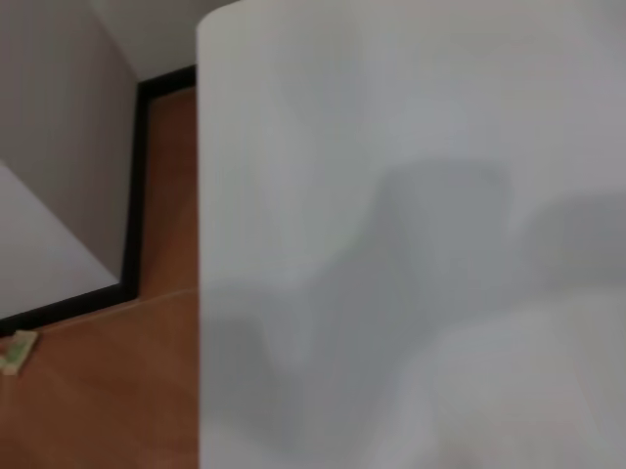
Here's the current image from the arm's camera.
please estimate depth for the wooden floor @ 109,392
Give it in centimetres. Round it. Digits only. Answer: 127
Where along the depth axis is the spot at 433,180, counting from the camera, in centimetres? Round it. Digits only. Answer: 40
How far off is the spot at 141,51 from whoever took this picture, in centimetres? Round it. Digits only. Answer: 174
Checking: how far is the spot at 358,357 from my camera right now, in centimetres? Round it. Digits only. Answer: 34
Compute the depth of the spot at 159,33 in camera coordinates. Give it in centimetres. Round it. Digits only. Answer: 171
